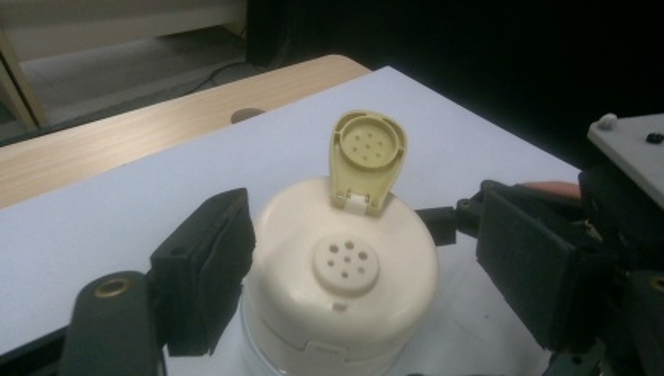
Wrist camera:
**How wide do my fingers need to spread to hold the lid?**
3.0 centimetres.

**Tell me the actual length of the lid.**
4.5 centimetres.

